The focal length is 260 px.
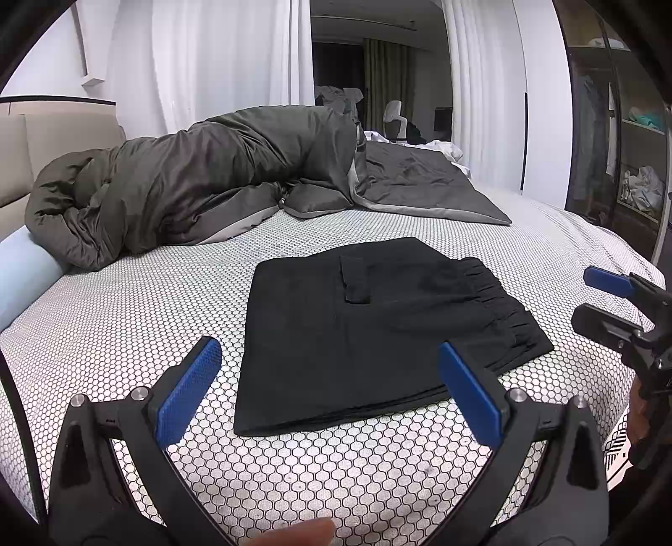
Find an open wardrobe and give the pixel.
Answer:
(622, 139)

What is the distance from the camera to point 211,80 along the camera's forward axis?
1385 millimetres

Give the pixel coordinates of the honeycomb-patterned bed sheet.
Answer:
(126,319)

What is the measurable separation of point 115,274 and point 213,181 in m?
0.361

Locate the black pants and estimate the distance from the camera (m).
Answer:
(378, 332), 0.276 m

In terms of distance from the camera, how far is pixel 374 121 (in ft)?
11.272

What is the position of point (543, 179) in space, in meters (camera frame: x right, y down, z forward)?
(1.709, -0.729, 1.478)

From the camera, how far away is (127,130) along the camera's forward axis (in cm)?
109.7

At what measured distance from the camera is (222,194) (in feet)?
2.124

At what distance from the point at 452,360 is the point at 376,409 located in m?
0.138

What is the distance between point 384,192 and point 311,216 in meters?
0.259

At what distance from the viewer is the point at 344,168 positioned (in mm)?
745

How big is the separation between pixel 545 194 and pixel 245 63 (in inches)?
98.42

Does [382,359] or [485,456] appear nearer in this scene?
[485,456]

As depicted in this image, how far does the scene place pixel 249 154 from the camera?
698 mm

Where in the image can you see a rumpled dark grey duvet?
(202, 189)

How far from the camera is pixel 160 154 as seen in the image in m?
0.574

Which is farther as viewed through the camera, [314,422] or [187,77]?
[187,77]

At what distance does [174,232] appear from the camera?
590mm

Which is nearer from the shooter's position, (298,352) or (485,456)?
(485,456)

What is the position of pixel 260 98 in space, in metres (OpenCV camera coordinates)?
(-0.505, -1.227, 1.514)
